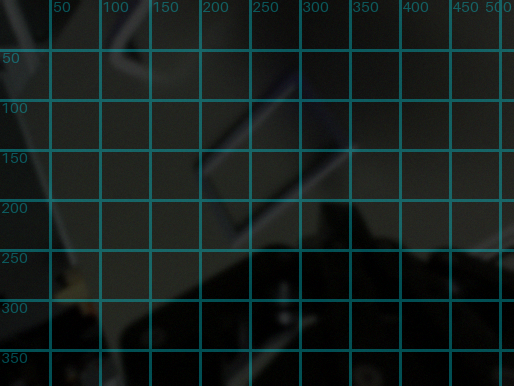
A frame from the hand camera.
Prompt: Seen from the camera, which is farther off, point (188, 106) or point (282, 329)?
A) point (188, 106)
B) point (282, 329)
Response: A

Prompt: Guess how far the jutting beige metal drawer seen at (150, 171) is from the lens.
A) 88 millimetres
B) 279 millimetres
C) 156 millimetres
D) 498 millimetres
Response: B

